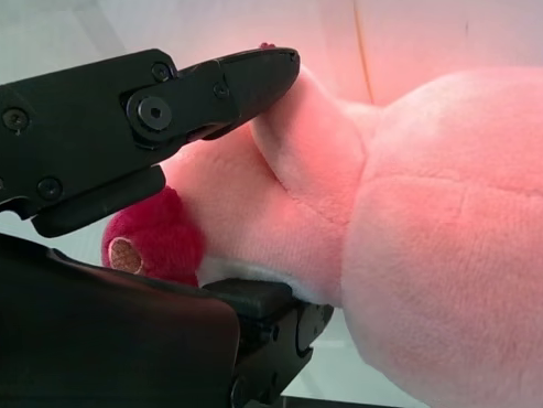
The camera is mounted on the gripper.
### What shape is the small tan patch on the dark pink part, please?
Roughly oval

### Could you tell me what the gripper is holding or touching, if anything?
The gripper is holding a pink plush toy by its head.

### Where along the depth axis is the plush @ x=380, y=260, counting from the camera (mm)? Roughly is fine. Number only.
104

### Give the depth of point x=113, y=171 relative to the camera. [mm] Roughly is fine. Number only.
80

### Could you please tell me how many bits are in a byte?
Eight bits

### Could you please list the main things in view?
A pink plush toy and a black gripper

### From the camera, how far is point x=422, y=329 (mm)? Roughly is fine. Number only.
100

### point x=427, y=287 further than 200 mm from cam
No.

